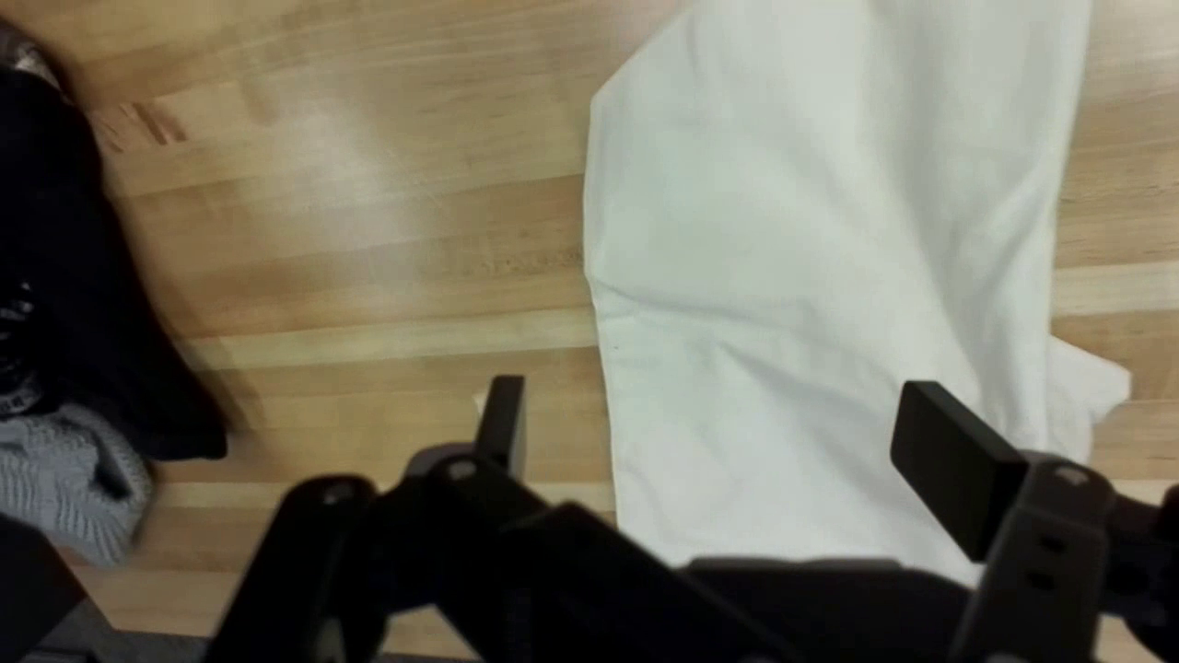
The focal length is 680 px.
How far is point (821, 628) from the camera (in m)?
0.083
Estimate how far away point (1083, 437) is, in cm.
36.7
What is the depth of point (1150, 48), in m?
0.282
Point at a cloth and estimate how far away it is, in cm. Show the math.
Pixel: (784, 275)
Edges: (591, 292), (1052, 292)
Apparent size = 1052 - 591 = 461 px
Real size ~ 23.5 cm
Distance from the camera = focal length * real size / apparent size = 680 * 23.5 / 461 = 34.7 cm
